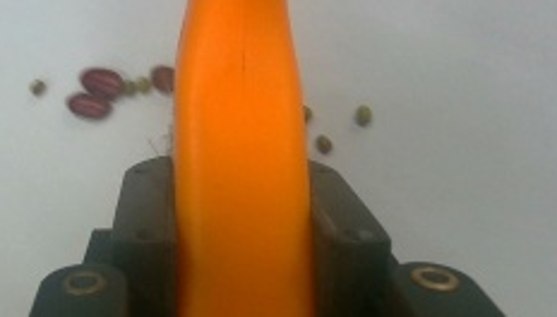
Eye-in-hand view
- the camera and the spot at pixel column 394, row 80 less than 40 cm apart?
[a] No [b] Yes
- b
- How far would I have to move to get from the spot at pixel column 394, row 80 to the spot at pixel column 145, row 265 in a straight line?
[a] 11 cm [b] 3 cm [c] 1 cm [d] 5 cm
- a
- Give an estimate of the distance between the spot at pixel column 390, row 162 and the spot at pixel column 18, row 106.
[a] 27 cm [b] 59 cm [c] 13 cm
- c
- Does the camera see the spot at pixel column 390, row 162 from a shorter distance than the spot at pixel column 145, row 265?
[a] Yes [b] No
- b
